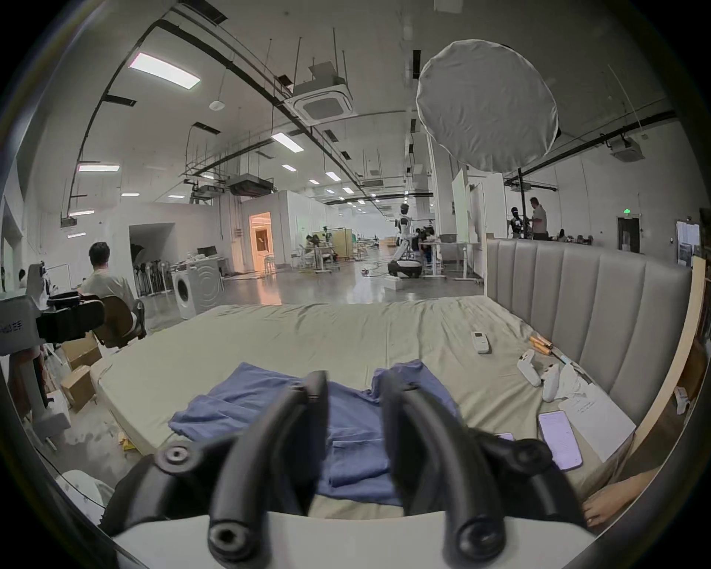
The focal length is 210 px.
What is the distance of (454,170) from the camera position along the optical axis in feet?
17.133

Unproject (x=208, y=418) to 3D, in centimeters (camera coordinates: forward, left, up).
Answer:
(36.4, 36.2, -32.8)

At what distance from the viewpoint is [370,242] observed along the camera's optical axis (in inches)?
304.83

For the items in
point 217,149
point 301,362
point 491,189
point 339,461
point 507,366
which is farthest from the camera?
point 217,149

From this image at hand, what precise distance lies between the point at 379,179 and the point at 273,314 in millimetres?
8189

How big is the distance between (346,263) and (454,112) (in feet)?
21.280

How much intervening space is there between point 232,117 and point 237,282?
5243 mm

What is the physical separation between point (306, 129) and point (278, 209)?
3.733 m

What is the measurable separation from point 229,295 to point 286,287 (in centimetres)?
138.3

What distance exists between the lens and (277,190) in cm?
745.3

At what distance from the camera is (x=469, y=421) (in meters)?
0.343

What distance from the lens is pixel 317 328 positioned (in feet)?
3.082

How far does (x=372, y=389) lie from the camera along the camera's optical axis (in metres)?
0.493

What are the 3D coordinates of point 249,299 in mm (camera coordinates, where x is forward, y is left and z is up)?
(3775, 2071, -280)

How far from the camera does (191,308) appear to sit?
2.330 m

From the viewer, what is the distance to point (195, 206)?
19.935ft

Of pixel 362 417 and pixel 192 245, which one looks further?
pixel 192 245

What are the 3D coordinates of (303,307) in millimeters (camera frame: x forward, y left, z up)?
(1238, 316, -138)

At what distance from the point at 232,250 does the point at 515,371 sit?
8.571m

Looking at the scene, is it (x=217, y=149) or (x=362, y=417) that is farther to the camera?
(x=217, y=149)

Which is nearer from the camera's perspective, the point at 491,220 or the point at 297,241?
the point at 491,220

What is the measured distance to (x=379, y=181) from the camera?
25.268ft

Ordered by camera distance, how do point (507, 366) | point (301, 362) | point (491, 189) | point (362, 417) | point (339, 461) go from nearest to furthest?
1. point (339, 461)
2. point (362, 417)
3. point (507, 366)
4. point (301, 362)
5. point (491, 189)
